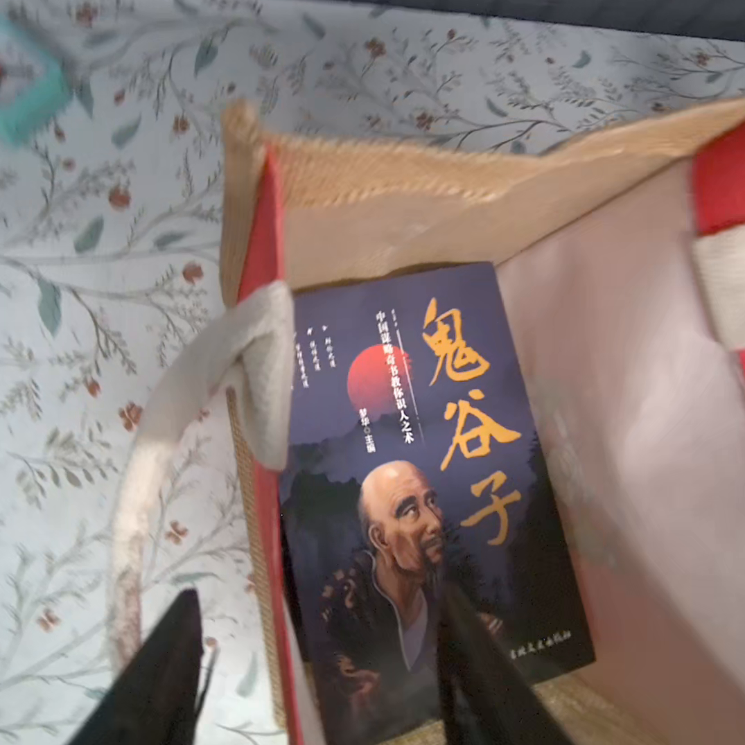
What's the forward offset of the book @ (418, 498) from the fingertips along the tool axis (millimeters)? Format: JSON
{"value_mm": 106}
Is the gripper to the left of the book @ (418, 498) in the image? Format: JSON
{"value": true}
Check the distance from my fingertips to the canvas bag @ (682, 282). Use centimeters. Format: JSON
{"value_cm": 17.9}
